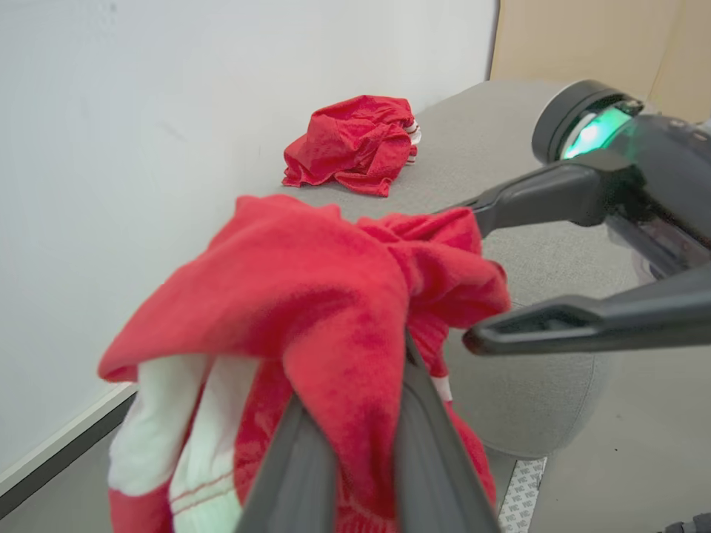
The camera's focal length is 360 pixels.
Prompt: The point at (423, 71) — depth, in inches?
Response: 44.7 in

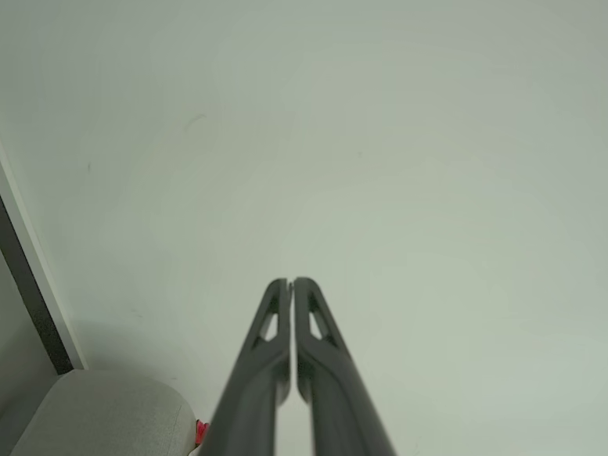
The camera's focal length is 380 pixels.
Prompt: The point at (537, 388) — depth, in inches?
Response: 33.0 in

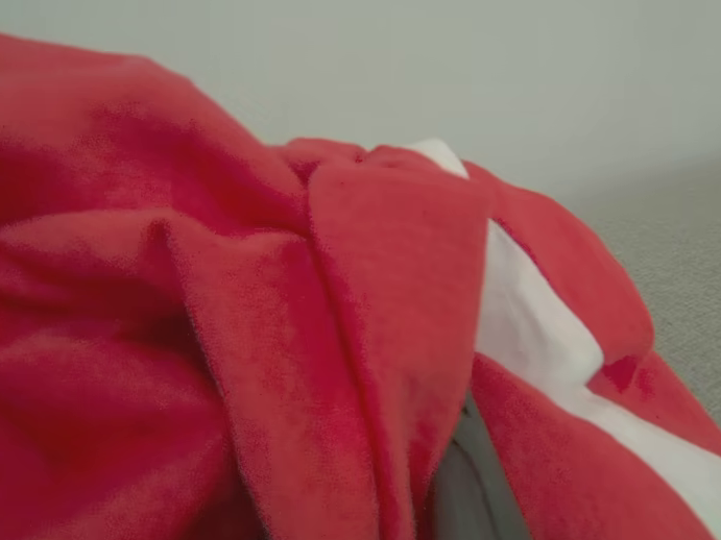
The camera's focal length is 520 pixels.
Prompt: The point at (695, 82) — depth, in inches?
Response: 18.6 in

